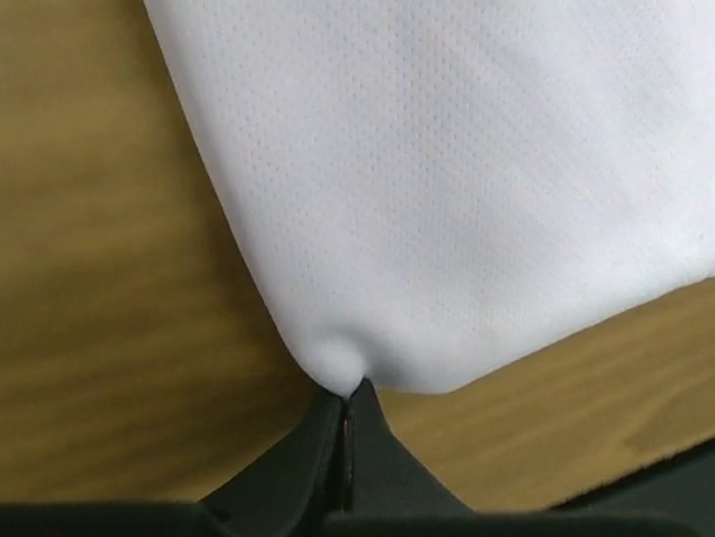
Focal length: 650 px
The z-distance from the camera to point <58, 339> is 12.2 centimeters.
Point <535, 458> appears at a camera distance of 19.0 centimeters.
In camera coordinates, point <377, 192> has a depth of 12.3 centimeters.
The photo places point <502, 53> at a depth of 12.2 centimeters.
